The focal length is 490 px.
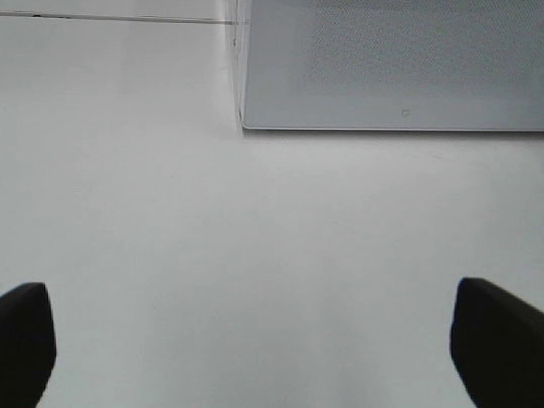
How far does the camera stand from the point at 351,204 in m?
0.48

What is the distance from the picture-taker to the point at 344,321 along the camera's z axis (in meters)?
0.40

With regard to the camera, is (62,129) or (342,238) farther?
(62,129)

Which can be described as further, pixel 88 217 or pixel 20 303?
pixel 88 217

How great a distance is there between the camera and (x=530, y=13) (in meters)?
0.44

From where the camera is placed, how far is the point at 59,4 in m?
0.67

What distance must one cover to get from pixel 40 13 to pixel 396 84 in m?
0.48

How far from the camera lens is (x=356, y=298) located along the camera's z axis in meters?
0.41

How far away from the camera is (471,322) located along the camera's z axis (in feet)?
0.38

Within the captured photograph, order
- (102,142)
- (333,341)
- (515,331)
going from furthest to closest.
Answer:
(102,142), (333,341), (515,331)

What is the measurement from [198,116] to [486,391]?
0.47 m

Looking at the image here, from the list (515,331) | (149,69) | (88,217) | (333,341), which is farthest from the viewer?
(149,69)

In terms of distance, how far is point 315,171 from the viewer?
503mm

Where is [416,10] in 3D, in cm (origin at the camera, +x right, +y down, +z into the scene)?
(12.5, -16.7, 43.0)

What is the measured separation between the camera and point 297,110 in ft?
1.63

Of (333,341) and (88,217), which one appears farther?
(88,217)

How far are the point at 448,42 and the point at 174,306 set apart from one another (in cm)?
33.6

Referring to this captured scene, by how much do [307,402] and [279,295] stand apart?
0.09 metres

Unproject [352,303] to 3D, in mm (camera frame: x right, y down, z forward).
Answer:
(65, 81, 410)

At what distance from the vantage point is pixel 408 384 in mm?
372

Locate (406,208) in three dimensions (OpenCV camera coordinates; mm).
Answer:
(129, 4, 480)

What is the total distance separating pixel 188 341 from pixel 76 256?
0.407ft

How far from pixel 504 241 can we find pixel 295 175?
201 millimetres
